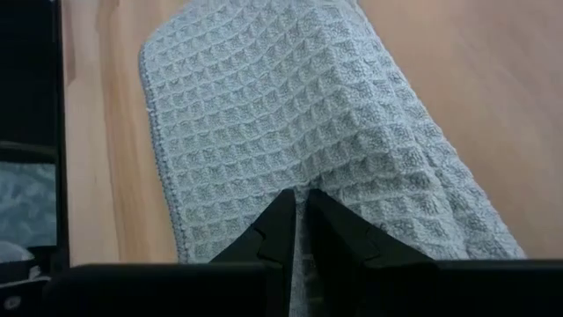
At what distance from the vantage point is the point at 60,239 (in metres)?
0.20

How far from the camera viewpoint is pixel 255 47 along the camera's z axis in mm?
128

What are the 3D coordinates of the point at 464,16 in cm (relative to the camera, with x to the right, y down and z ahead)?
(5.6, -4.3, 8.5)

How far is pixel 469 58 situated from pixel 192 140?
112 millimetres

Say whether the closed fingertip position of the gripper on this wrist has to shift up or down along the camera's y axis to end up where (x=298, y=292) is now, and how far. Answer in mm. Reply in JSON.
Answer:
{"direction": "down", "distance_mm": 28}

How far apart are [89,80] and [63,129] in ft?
0.15

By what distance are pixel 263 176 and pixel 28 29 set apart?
31.1cm

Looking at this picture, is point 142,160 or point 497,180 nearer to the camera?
point 497,180

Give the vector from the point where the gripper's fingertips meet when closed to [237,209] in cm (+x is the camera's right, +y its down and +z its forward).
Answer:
(-2.8, 0.2, 0.9)

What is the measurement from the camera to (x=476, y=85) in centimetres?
8.2

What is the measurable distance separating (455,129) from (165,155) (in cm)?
12.1

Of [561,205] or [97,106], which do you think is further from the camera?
[97,106]

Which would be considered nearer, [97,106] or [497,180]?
[497,180]

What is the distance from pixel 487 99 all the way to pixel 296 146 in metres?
0.06

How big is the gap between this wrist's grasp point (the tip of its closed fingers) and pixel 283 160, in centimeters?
2.0

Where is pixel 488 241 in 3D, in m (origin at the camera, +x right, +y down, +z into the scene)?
(0.057, 0.023, 0.077)

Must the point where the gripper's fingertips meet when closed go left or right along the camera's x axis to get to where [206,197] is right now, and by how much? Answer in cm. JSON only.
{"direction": "left", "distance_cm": 4.3}

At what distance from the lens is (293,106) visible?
0.11 meters

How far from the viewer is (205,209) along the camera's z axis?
0.12m

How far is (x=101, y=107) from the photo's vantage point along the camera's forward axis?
18.8cm

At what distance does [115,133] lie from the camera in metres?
0.18

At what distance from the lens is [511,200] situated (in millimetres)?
75

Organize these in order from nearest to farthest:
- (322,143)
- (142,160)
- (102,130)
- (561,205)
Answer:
1. (561,205)
2. (322,143)
3. (142,160)
4. (102,130)

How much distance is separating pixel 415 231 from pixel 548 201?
0.105 feet

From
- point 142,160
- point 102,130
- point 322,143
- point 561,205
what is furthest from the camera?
point 102,130

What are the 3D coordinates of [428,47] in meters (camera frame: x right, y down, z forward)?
(0.047, -0.035, 0.089)

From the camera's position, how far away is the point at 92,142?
0.19 meters
